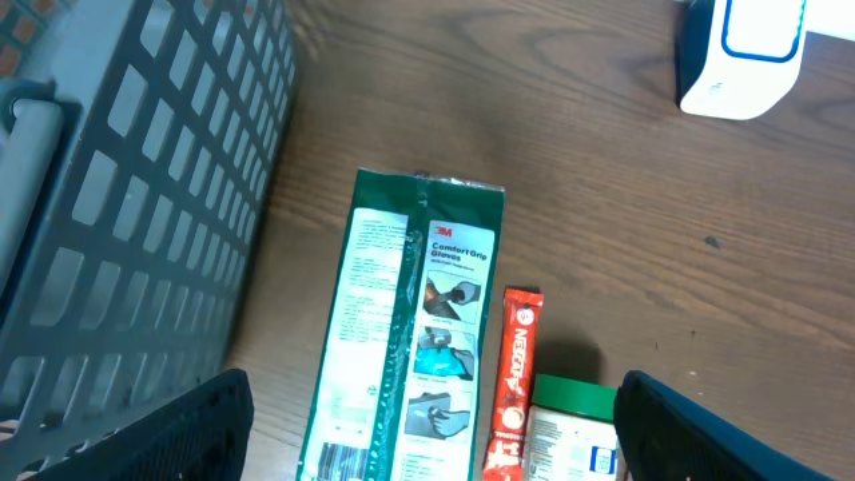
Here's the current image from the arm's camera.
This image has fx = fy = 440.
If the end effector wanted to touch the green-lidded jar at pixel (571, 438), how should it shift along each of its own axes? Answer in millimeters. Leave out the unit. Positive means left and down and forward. [-98, 183, 138]
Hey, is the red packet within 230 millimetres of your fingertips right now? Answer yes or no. no
